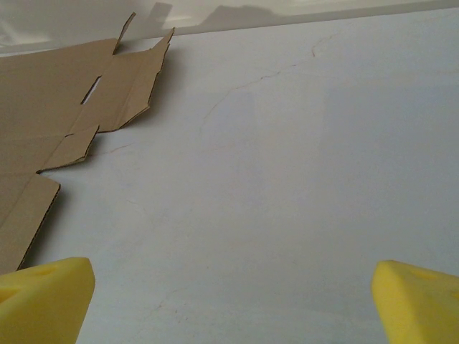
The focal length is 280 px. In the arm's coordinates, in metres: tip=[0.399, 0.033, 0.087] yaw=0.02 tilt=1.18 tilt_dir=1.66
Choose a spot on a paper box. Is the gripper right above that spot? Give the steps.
Paper box: pixel (50, 86)
Going straight down, the gripper lands at: (253, 324)
Error right in the image ≈ -0.254 m
Error up in the image ≈ 0.285 m
Image right, in the arm's axes = (cos(yaw), sin(yaw)) = (cos(0.02), sin(0.02)) = (1.000, 0.020)
Image up, in the arm's axes = (-sin(yaw), cos(yaw)) = (-0.020, 1.000)
Move = error right × image right + error up × image up = -0.254 × (1.000, 0.020) + 0.285 × (-0.020, 1.000) = (-0.260, 0.280) m
Target = tip + move = (0.399, 0.033) + (-0.260, 0.280) = (0.139, 0.313) m
Length of the move = √((-0.260)² + 0.280²) = 0.382 m
Lined up (within 0.02 m)? 0.382 ≥ 0.02, so no
